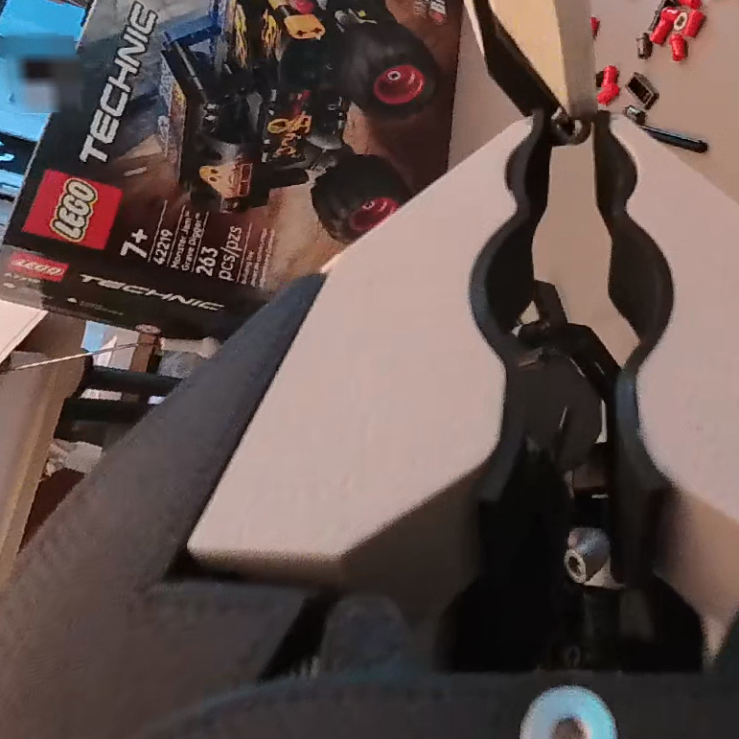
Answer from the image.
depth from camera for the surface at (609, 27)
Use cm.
Close to 31 cm.
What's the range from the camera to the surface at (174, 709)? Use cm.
Looks like 7 cm.
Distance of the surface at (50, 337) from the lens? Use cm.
Around 44 cm.
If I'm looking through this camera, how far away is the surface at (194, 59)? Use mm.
Around 394 mm.
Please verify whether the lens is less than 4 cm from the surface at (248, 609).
No
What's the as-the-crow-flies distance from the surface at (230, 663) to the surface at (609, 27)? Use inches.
Close to 13 in.
